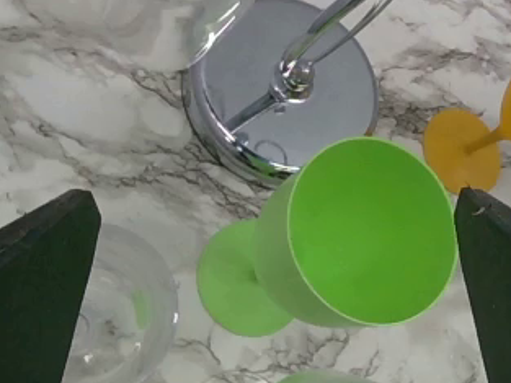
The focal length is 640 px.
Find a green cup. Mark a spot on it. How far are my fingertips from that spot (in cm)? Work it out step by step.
Where the fingertips would meet: pixel (276, 203), depth ≈ 14.9 cm
Green cup: pixel (350, 245), depth ≈ 34.6 cm
Ahead = object depth - fingertip depth = 34.6 - 14.9 = 19.7 cm
Right of the fingertips ≈ 3.1 cm
Down from the fingertips ≈ 4.8 cm
Distance = sqrt(ahead^2 + right^2 + down^2) = sqrt(19.7^2 + 3.1^2 + 4.8^2) = 20.5 cm
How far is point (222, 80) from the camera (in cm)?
43.4
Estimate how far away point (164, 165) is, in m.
0.420
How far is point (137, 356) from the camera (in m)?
0.372
